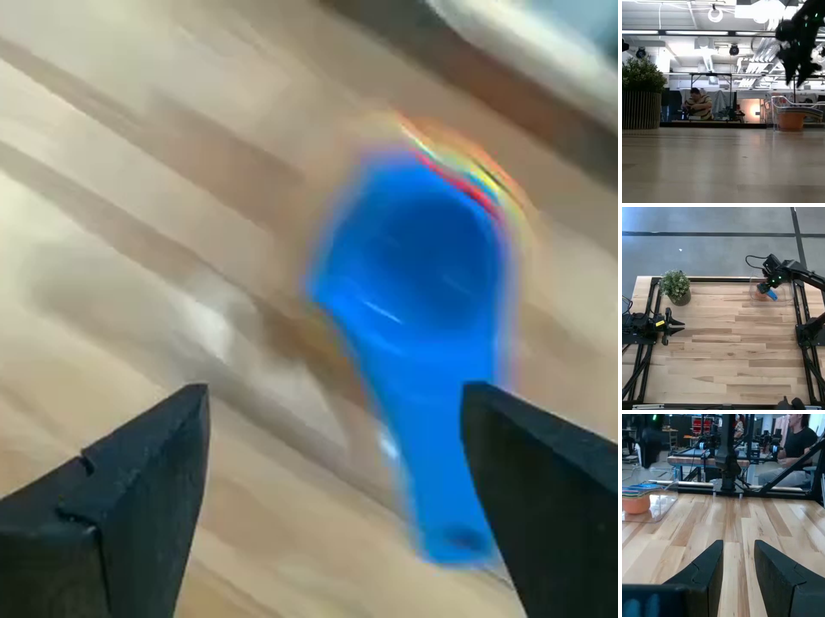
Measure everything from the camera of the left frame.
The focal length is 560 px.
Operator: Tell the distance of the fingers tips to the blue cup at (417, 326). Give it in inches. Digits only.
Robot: 5.2
